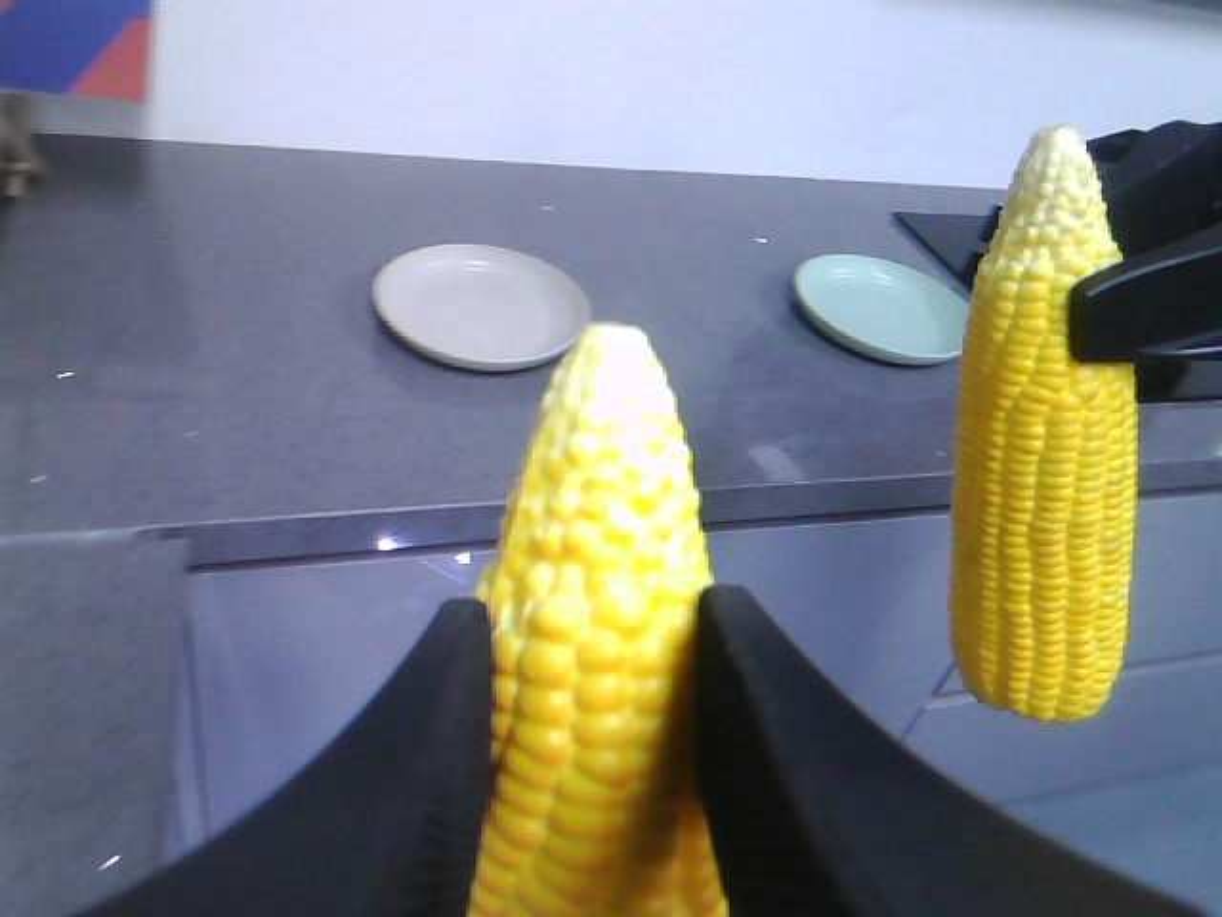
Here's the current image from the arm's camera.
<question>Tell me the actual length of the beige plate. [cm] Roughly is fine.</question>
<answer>approximately 20 cm</answer>
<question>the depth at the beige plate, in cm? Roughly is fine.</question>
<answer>approximately 86 cm</answer>
